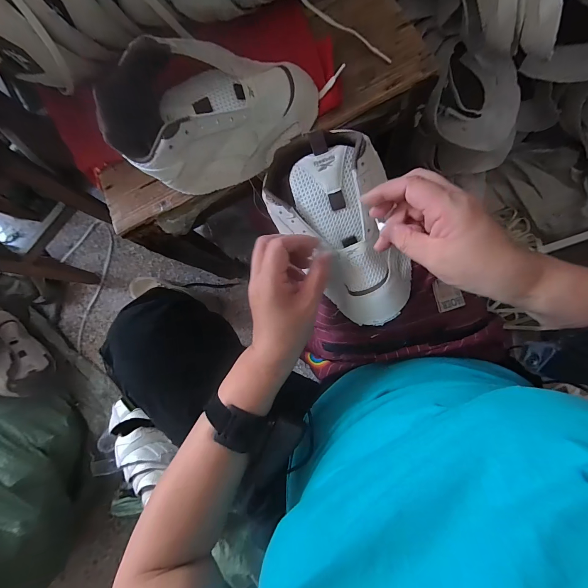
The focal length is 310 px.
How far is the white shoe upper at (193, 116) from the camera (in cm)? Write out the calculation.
Endpoints: (96, 115), (318, 115)
True span ~ 23.7 cm
Span in pixels = 318 - 96 = 222 px
Depth = focal length * true span / span in pixels = 310 * 23.7 / 222 = 33.1 cm
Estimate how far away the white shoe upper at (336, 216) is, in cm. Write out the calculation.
Endpoints: (304, 134), (381, 326)
True span ~ 22.7 cm
Span in pixels = sqrt((381 - 304)**2 + (326 - 134)**2) = 207 px
Depth = focal length * true span / span in pixels = 310 * 22.7 / 207 = 34.0 cm
